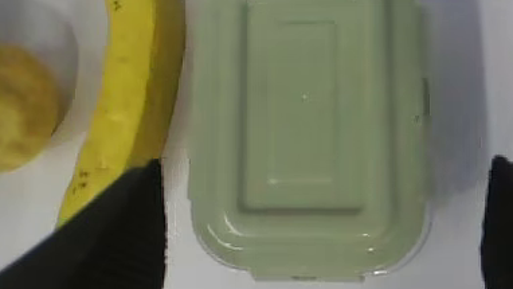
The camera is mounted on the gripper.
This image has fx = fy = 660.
measured fingertip distance to the banana at (130, 81): 23.4 cm
TCP to the lunch box at (305, 109) along tool axis: 15.6 cm
end effector lateral offset to the lunch box at (305, 109): Left: 0.5 cm
